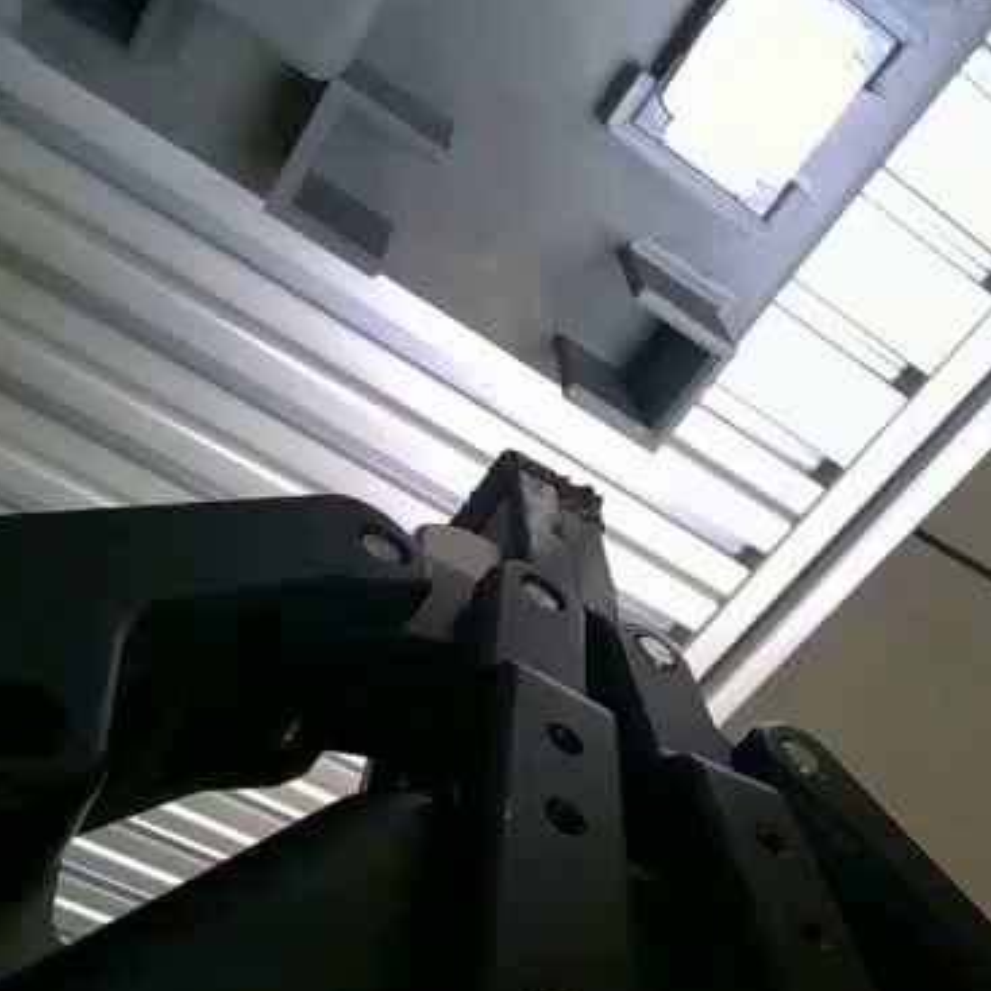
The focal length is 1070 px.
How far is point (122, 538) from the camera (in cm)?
9.0
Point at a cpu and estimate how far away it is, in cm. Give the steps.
Pixel: (768, 76)
Edges: (700, 28), (830, 129)
Span in the image = sqrt((830 - 700)^2 + (129 - 28)^2) = 165 px
Real span ≈ 4.4 cm
Depth = focal length * real span / span in the image = 1070 * 4.4 / 165 = 28.5 cm
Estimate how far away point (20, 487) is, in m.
0.359
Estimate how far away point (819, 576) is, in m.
0.383
